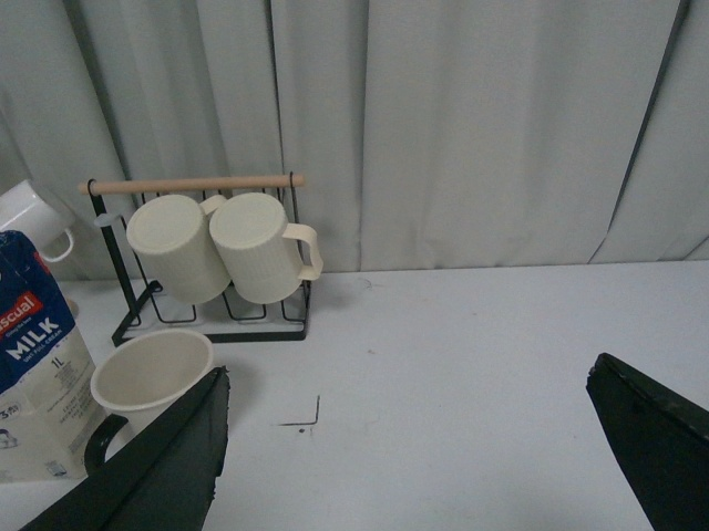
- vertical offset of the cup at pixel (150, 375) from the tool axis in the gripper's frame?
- down by 0.208 metres
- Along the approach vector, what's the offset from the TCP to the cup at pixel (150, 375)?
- 0.216 metres
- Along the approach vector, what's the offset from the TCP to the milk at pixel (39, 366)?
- 0.157 metres
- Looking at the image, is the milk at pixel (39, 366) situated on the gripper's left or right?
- left
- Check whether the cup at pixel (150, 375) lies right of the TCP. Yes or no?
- no
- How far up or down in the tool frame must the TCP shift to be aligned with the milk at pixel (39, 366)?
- down by 0.144 metres
